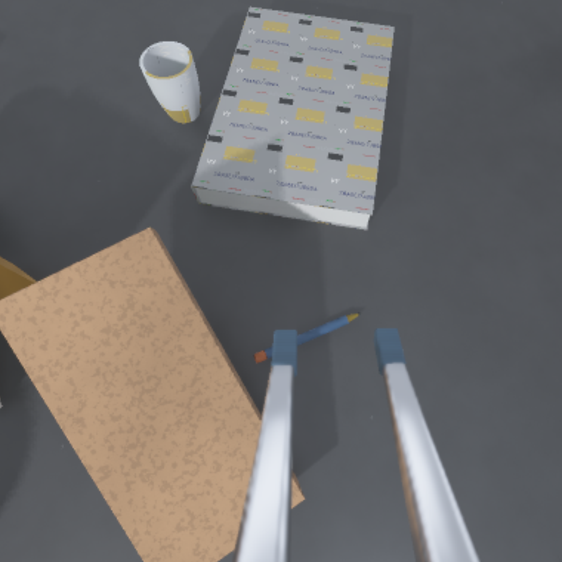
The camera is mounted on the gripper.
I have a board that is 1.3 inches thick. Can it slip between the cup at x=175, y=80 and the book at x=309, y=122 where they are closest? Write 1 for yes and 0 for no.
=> 0
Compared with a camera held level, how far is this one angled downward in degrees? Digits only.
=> 70
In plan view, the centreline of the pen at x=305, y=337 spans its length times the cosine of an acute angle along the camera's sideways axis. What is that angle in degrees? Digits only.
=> 22
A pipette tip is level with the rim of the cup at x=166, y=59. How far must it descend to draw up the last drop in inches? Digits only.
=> 2.4
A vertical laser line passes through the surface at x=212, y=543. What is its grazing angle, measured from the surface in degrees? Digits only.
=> 67
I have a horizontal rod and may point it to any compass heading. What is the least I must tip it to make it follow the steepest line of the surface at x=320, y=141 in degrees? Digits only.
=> 0
